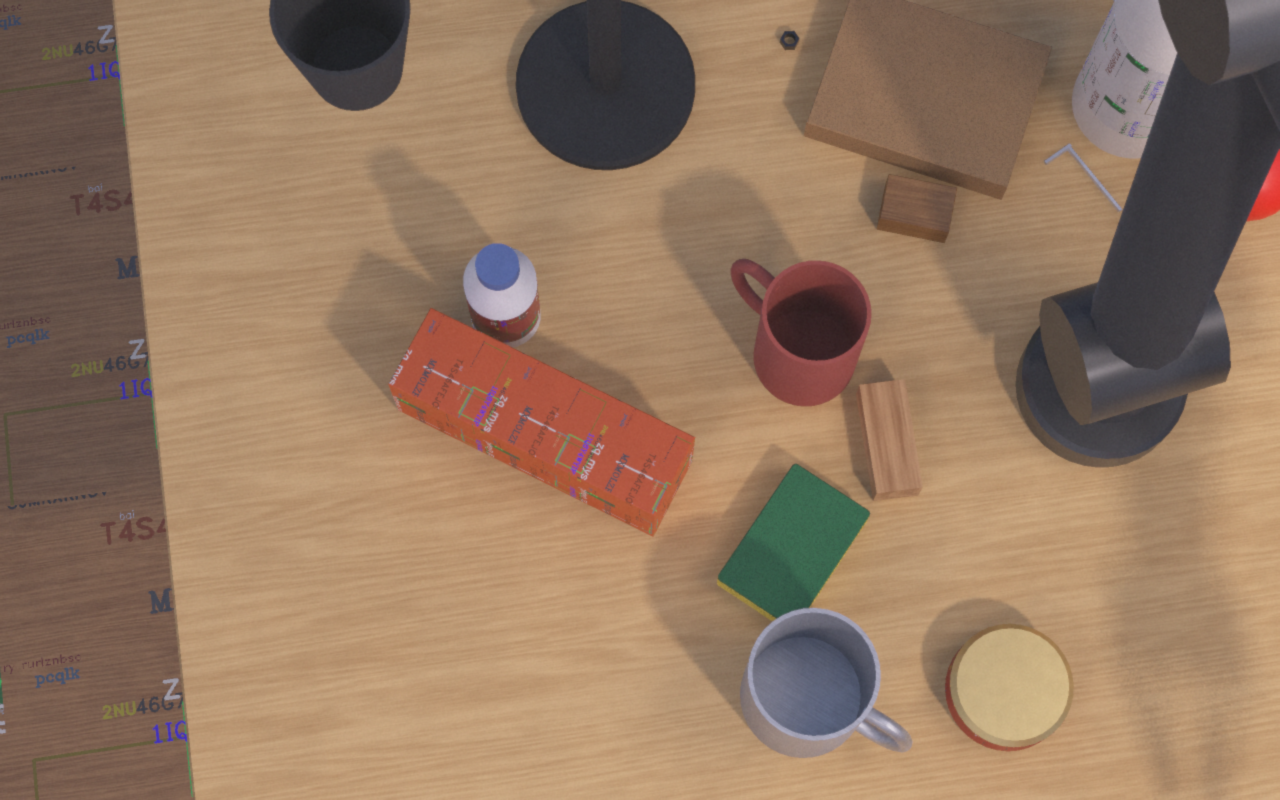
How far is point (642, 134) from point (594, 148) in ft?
0.12

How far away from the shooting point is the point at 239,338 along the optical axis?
5.436ft

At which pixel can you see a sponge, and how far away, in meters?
(793, 545), 1.594 meters

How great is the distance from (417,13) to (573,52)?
4.94 inches

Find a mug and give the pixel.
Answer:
[806,327]

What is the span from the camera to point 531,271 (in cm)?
158.0

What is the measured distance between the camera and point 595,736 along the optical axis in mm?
1584

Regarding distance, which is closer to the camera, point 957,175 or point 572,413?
point 572,413

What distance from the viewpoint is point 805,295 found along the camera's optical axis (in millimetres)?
1625

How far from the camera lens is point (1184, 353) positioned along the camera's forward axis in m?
1.49

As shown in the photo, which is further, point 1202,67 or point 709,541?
point 709,541

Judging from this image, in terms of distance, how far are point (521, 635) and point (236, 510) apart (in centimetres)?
22.3

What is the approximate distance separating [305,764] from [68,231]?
1.13 metres

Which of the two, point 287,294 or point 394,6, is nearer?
point 394,6

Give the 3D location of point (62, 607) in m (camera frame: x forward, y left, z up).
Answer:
(2.423, 0.615, -0.221)

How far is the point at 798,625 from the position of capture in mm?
1547

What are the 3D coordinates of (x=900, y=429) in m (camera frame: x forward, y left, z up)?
(1.615, -0.185, -0.021)

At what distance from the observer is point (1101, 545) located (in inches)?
63.81

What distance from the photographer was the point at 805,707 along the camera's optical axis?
1.59 m
